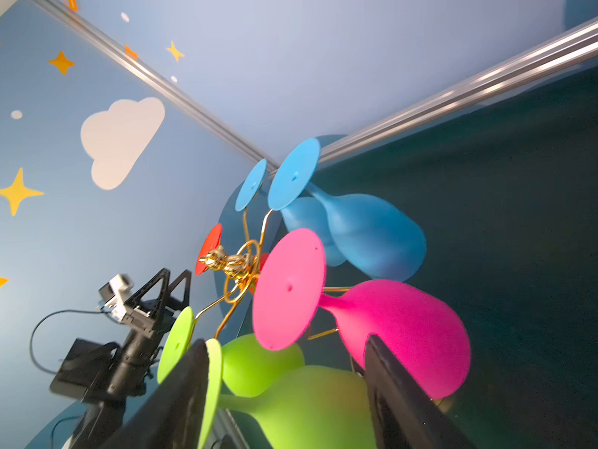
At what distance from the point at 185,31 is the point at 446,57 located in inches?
21.91

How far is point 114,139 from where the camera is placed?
2.295 ft

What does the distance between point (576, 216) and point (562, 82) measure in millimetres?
214

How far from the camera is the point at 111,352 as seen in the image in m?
0.421

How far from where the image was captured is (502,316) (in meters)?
0.342

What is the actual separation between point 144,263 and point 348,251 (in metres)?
0.703

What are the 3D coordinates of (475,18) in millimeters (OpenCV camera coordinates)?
(259, -284, 372)

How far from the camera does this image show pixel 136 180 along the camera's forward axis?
0.731 m

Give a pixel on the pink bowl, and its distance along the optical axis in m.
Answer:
(409, 330), 0.200 m

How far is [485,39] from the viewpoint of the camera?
39.3 centimetres

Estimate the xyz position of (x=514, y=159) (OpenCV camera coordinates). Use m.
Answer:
(0.327, -0.095, 0.406)

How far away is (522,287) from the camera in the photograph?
0.338 metres

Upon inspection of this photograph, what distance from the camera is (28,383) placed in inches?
23.63

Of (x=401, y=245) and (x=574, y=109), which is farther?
(x=574, y=109)

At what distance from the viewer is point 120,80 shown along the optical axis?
707mm

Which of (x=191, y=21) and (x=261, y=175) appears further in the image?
(x=191, y=21)

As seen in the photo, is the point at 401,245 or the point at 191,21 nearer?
the point at 401,245

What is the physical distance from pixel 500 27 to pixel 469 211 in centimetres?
25.6
